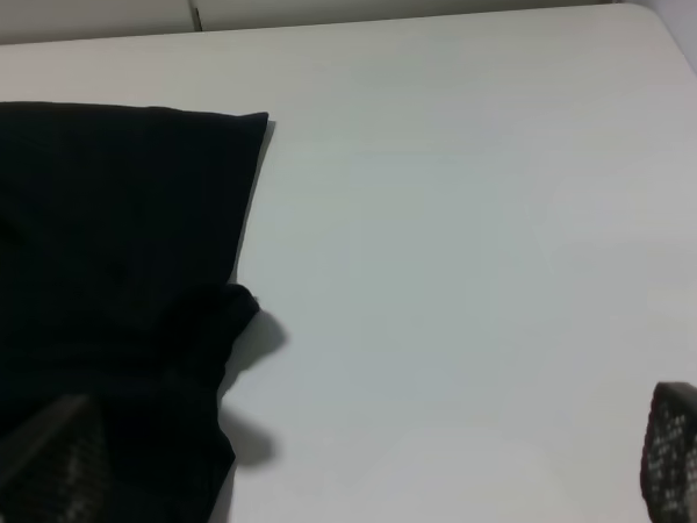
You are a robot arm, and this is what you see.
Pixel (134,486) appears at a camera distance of 15.0 in.
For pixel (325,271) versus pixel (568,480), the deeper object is pixel (325,271).
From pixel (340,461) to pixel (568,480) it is 4.8 in.
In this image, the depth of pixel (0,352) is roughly 17.0 in.
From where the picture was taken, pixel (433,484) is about 15.0 in away.
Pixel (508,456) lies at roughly 15.4 in from the camera.
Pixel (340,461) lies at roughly 15.4 in from the camera.
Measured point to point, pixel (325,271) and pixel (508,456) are 6.7 in apart.
